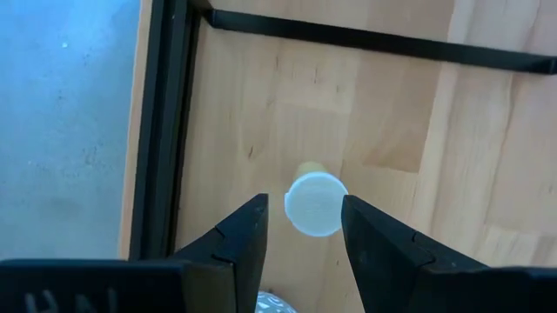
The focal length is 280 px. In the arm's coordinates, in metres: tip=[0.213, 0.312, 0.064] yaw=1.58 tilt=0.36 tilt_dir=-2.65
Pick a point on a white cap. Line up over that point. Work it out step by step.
White cap: pixel (313, 204)
Spot straight below the gripper: (309, 202)
Offset right in the image ~ 0.001 m
Offset up in the image ~ -0.001 m
Image right, in the arm's axes = (cos(yaw), sin(yaw)) = (cos(1.58), sin(1.58)) = (-0.009, 1.000)
Image up, in the arm's axes = (-sin(yaw), cos(yaw)) = (-1.000, -0.009)
Move = offset right * image right + offset up * image up = 0.001 * (-0.009, 1.000) + (-0.001) * (-1.000, -0.009) = (0.001, 0.001) m
Goal = tip + move = (0.213, 0.312) + (0.001, 0.001) = (0.214, 0.313) m
Length of the move = sqrt(0.001**2 + 0.001**2) = 0.001 m
Lined up before the move (within 0.02 m)? 0.001 < 0.02, so yes
